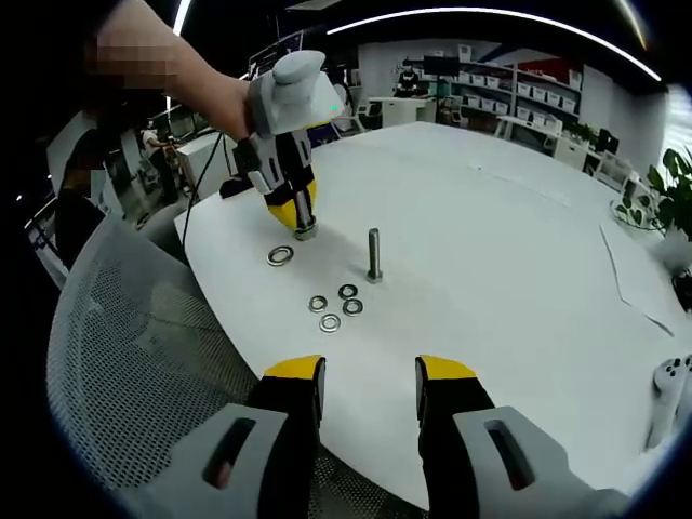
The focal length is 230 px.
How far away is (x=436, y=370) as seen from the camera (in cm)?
9.2

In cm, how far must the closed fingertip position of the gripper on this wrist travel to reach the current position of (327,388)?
6.7

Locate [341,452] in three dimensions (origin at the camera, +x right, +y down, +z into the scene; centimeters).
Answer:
(-1.4, 13.7, 11.7)

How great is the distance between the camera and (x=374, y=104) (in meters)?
2.991

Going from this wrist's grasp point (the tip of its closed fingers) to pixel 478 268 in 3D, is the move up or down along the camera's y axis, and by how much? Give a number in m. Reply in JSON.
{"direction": "up", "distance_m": 0.043}

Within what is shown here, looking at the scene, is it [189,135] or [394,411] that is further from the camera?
[189,135]

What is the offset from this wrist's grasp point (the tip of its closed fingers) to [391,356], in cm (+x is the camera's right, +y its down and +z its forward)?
(1.5, 2.6, 4.7)

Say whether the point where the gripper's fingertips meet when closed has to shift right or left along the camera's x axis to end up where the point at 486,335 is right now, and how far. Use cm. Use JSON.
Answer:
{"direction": "right", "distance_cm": 10.3}

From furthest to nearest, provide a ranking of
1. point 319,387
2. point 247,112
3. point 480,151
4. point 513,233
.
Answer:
point 480,151
point 513,233
point 247,112
point 319,387

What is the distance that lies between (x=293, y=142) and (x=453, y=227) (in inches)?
9.31

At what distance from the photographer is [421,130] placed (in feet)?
2.734

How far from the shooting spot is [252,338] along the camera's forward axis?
0.191 meters

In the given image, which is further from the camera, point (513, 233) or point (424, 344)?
point (513, 233)

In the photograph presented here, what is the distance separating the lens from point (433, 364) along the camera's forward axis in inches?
3.80

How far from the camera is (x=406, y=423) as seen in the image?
13.1cm

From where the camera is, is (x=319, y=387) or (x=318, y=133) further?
(x=318, y=133)

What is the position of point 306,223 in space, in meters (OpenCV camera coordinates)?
(-0.070, -0.045, 0.291)

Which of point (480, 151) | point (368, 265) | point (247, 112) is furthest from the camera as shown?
point (480, 151)

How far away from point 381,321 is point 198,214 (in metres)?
0.458

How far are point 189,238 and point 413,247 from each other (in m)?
0.390

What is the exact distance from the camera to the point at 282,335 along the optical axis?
7.64 inches

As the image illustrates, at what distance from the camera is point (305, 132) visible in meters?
0.242

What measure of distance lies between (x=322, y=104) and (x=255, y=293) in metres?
0.205

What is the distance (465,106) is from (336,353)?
18.303ft

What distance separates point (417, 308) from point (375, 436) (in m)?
0.122

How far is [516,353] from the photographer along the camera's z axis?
15.8cm

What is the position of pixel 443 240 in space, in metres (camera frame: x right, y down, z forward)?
(0.107, -0.022, 0.279)
